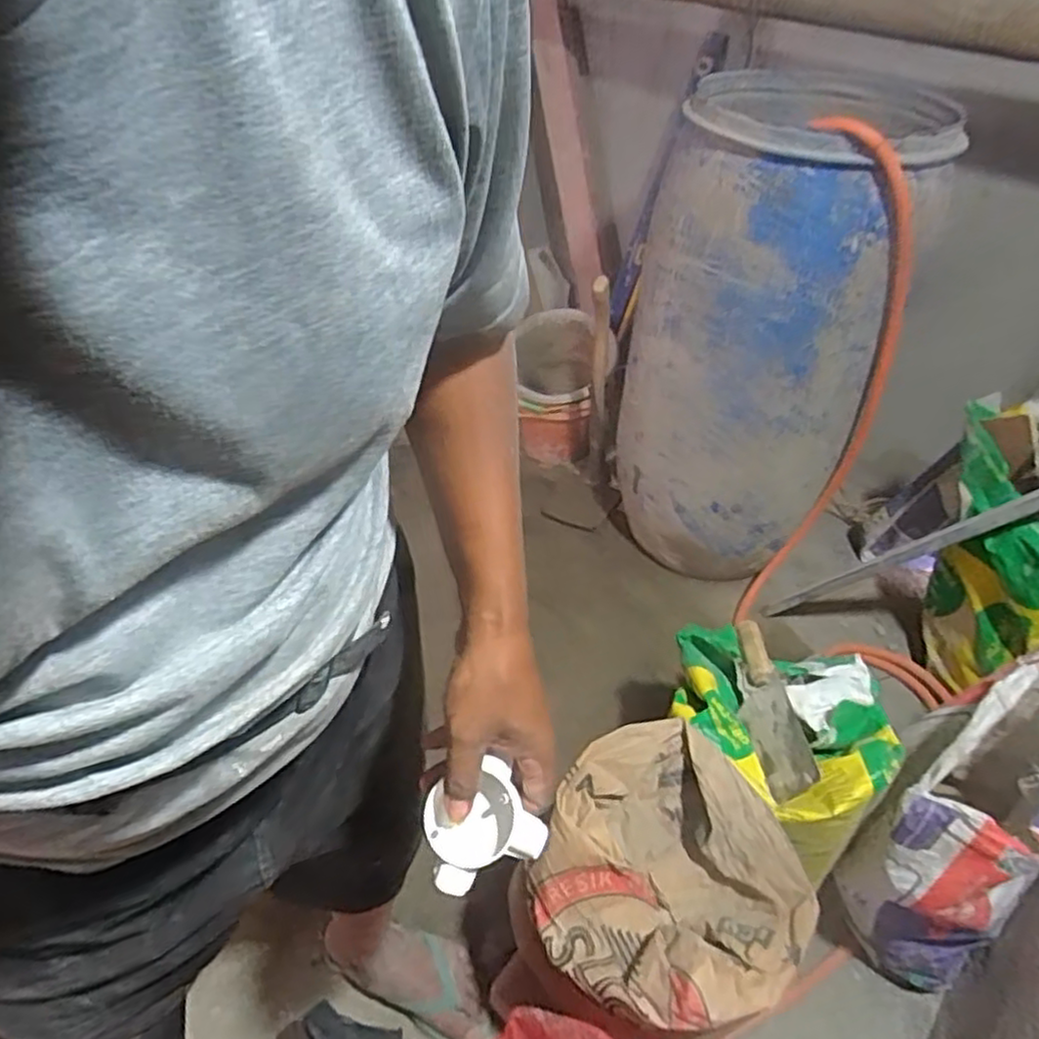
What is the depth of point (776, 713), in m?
1.00
